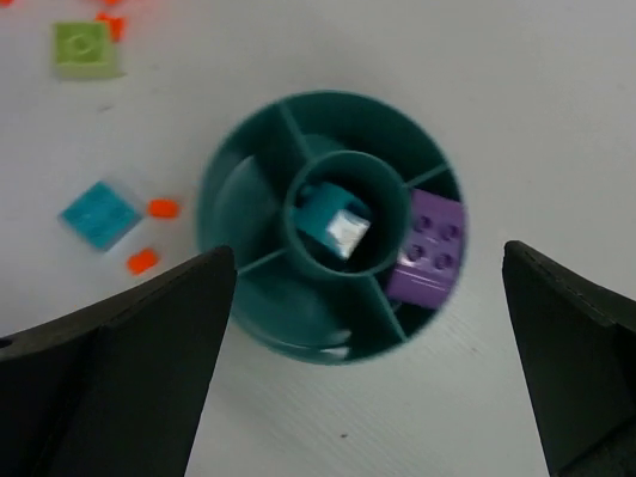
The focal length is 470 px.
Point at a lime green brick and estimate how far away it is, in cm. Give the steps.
Position in the image: (84, 47)
Edge pixels: (88, 22), (88, 78)
Size in the image = 78 − 22 = 56 px
True size ≈ 3.6 cm
Depth = focal length × true size / size in the image = 470 × 3.6 / 56 = 30.2 cm
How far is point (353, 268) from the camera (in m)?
0.25
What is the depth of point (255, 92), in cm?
35.0
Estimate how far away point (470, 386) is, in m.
0.35
